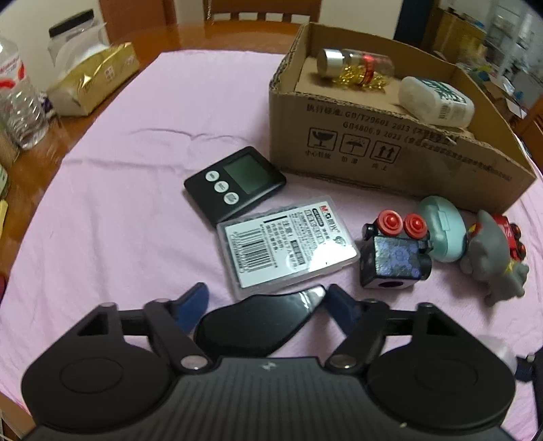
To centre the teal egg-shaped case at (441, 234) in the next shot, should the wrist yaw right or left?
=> right
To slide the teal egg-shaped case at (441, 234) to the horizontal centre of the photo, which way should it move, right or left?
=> left
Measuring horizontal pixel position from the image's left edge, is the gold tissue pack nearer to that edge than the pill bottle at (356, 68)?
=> yes
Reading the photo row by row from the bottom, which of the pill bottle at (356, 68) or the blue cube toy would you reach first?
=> the blue cube toy
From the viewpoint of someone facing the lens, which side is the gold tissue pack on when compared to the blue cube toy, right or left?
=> right
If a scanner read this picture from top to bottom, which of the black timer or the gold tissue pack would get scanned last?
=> the black timer
